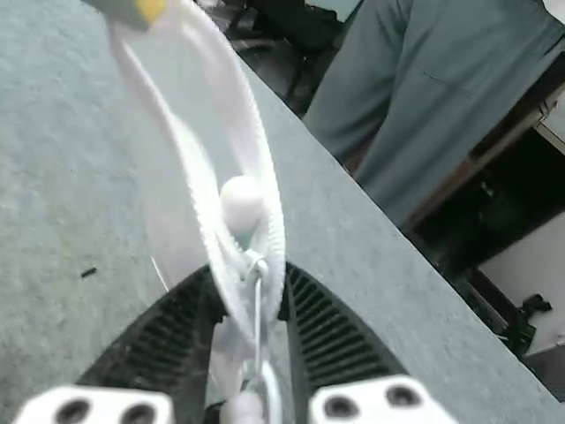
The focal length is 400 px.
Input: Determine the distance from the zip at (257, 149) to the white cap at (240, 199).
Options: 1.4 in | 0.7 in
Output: 0.7 in
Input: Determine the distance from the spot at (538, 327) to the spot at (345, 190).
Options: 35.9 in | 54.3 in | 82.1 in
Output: 54.3 in
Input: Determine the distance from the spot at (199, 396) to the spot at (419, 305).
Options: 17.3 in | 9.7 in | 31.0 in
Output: 17.3 in
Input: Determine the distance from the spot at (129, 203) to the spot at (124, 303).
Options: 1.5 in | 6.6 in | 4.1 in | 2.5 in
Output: 4.1 in
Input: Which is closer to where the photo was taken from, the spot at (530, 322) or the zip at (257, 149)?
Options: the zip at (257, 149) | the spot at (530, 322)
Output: the zip at (257, 149)
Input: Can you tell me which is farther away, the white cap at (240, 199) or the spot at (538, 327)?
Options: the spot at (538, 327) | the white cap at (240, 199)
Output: the spot at (538, 327)
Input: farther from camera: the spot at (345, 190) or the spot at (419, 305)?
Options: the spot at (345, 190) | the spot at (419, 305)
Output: the spot at (345, 190)
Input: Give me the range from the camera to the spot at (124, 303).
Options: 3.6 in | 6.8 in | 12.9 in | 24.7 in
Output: 12.9 in
